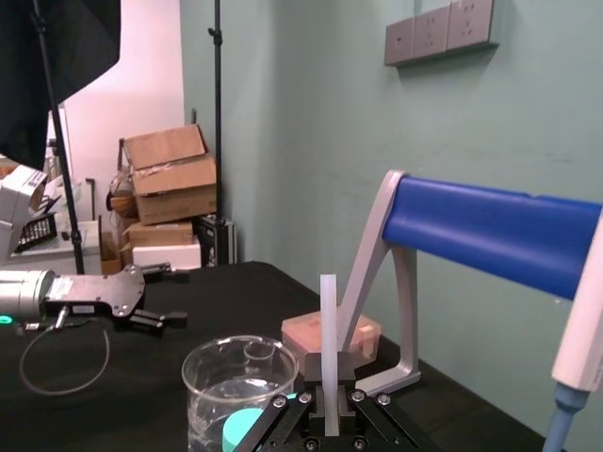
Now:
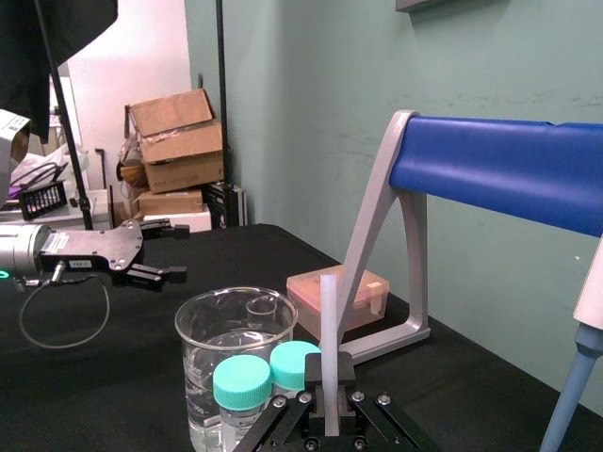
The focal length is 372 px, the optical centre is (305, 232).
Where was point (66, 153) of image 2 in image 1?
[59, 185]
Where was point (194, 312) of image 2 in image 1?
[199, 360]
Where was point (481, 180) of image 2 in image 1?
[468, 241]
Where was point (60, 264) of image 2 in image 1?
[64, 309]
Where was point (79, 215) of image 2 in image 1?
[69, 248]
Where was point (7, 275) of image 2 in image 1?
[10, 320]
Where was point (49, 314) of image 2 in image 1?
[44, 357]
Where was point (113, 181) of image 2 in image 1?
[102, 211]
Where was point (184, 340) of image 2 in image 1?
[189, 391]
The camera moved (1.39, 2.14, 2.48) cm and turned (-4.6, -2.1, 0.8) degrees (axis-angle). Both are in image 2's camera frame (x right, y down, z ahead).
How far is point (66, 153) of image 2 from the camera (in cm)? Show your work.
Match in image 1: (59, 185)
Lens distortion: small
Corrected for the turn = (59, 185) rotated by (4.6, 2.1, -0.8) degrees = (74, 159)
Parallax in x = 74 − 66 = 8 px, too small to triangulate
Estimated depth ≈ 131.6 cm
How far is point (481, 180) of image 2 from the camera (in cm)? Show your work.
Match in image 1: (468, 241)
Lens distortion: small
Corrected for the turn = (468, 241) rotated by (4.6, 2.1, -0.8) degrees = (485, 209)
Parallax in y = 209 − 180 = 29 px
Pixels from centre = 209 − 232 = -23 px
Depth = (focal length × move down − pixels from centre × move ahead) / parallax = (372 × 2.14 − (-23) × 2.48) / 29 = (796.08 − (-57.04)) / 29 = 853.12 / 29 = 29.4 cm
